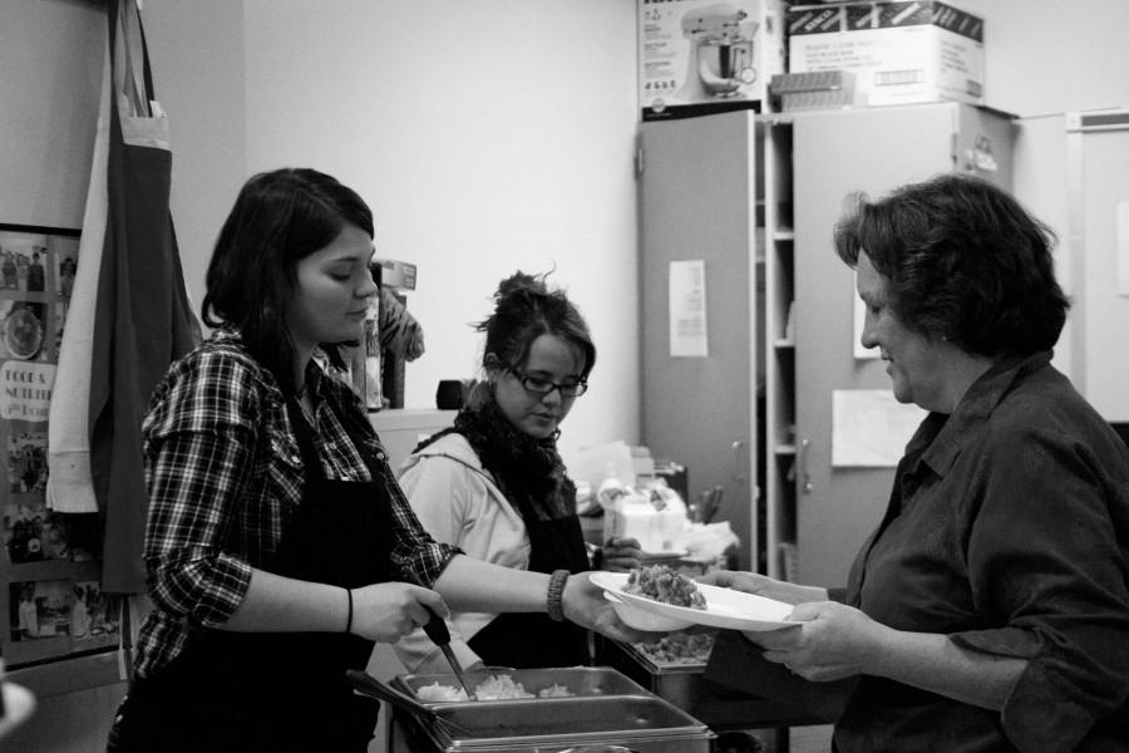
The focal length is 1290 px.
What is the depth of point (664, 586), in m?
1.951
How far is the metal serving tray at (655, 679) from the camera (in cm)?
266.0
